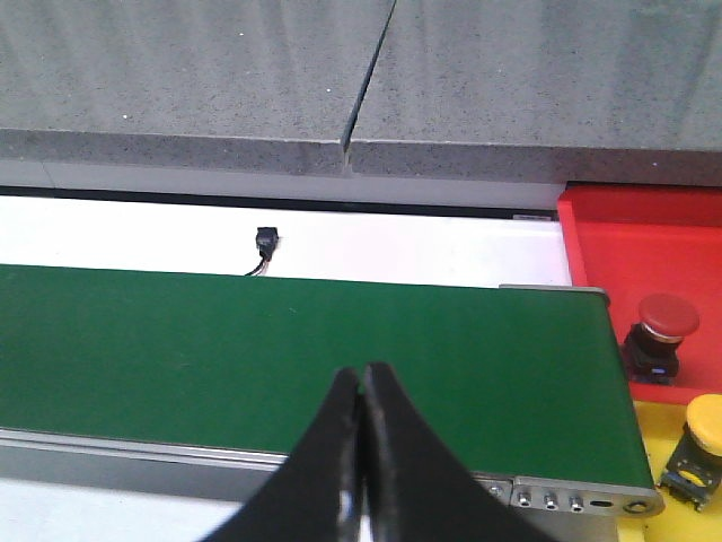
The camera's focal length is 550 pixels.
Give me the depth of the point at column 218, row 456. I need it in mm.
345 millimeters from the camera.

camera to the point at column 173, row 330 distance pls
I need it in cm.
The point at column 173, row 330 sits about 41.2 centimeters away.

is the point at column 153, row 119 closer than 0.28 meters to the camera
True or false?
False

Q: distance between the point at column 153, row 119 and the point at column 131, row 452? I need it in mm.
Estimated: 376 millimeters.

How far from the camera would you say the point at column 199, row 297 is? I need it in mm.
It's 435 millimeters away.

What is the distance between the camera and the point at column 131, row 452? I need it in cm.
The camera is 35.2 centimeters from the point at column 131, row 452.

